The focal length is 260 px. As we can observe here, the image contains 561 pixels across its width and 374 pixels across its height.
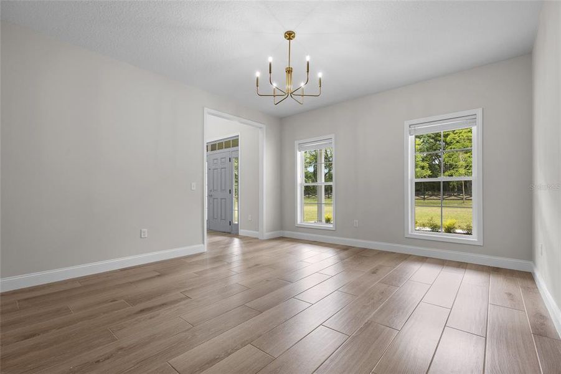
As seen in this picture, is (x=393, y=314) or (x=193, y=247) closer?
(x=393, y=314)

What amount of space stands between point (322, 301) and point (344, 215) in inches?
109

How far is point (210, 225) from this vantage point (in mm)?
7074

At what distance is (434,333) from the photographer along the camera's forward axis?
1.82 m

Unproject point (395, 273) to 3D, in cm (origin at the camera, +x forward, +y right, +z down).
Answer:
(313, 139, 104)

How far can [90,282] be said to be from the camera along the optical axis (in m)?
2.87

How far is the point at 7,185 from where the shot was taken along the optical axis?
8.66 ft

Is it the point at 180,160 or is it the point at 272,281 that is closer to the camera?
the point at 272,281

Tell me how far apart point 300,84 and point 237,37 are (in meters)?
1.42

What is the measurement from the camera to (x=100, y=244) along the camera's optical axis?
10.6 feet

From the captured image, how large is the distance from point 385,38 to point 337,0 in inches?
34.8

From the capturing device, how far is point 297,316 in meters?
2.06

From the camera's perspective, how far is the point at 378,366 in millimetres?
1470

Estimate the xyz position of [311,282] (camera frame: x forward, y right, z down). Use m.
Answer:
(2.84, 0.33, 1.04)

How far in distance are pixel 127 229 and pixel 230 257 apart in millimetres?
1476

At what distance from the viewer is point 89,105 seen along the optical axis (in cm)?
320

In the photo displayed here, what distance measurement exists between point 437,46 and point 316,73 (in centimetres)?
151

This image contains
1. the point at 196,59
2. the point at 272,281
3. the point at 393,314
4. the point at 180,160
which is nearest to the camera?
the point at 393,314

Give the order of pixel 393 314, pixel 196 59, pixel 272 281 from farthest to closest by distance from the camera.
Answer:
pixel 196 59 → pixel 272 281 → pixel 393 314

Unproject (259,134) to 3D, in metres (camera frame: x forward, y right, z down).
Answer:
(5.75, -0.47, -1.16)

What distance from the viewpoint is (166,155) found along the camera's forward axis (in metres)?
3.93

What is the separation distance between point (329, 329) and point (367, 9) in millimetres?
2806
